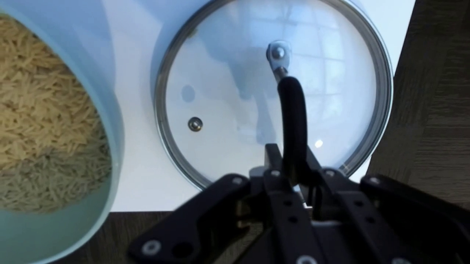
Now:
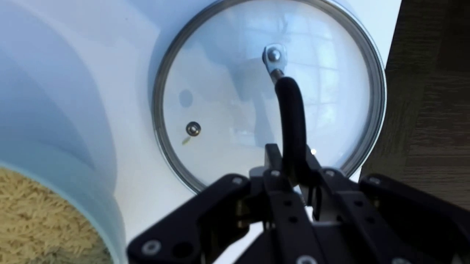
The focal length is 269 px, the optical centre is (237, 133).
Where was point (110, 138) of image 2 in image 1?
[106, 27]
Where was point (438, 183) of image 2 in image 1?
[456, 155]
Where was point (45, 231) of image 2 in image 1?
[35, 125]
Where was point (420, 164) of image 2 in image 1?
[438, 135]
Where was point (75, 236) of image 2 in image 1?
[67, 129]
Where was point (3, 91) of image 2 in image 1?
out of view
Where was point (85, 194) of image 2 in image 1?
[71, 50]
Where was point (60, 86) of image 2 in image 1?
out of view
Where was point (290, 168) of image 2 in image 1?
on the gripper
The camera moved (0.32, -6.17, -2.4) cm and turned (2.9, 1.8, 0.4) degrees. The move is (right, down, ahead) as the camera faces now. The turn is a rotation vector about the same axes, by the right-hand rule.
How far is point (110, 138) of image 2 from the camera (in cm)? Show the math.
In image 1: (106, 27)
Lens distortion: small
With the camera's turn undone = (106, 27) rotated by (-2.9, -1.8, -0.4) degrees = (97, 42)
Shift in y = 42 - 138 = -96 px
Pixels from centre = 42 - 133 = -91 px
Depth = (focal length × move down - pixels from centre × move ahead) / shift = (269 × (-6.17) - (-91) × (-2.4)) / (-96) = (-1659.73 - 218.4) / (-96) = -1878.13 / (-96) = 19.6 cm
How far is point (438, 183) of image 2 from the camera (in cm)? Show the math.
In image 1: (456, 155)
Lens distortion: small
With the camera's turn undone = (456, 155) rotated by (-2.9, -1.8, -0.4) degrees = (444, 167)
Shift in y = 167 - 183 = -16 px
Pixels from centre = 167 - 133 = 34 px
Depth = (focal length × move down - pixels from centre × move ahead) / shift = (269 × (-6.17) - 34 × (-2.4)) / (-16) = (-1659.73 - (-81.6)) / (-16) = -1578.13 / (-16) = 98.6 cm
